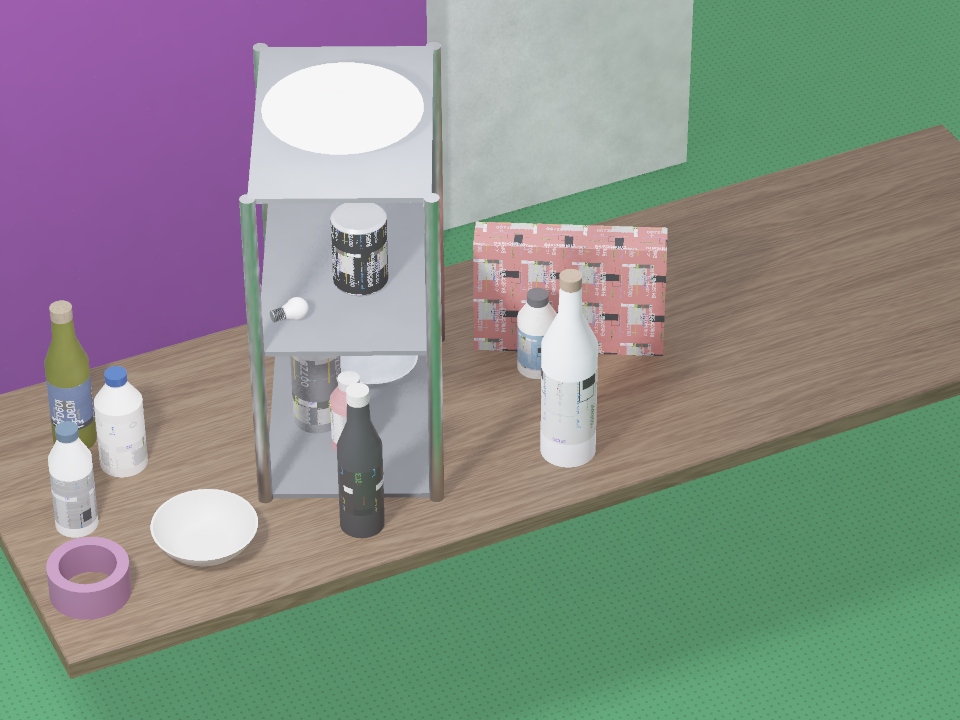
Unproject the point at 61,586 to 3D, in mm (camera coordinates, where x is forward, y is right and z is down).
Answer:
(4208, -540, 292)

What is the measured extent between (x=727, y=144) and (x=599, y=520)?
3.624 feet

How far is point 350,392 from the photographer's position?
4223 mm

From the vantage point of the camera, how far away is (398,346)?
13.977ft

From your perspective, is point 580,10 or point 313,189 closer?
point 313,189

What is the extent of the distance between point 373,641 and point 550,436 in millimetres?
820

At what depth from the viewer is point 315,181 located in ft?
13.538

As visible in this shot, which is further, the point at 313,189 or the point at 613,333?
the point at 613,333

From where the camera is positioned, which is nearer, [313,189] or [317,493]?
[313,189]

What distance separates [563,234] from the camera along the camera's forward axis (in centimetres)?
455.9

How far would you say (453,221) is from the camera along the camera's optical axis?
597.0 centimetres

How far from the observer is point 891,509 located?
17.629 ft

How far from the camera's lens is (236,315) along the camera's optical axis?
225.21 inches

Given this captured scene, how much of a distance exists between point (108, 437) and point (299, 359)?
0.914ft

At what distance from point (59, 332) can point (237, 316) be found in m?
1.356

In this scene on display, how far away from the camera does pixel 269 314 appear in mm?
4314

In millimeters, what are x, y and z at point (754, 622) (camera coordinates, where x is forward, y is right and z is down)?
(5165, 435, 416)
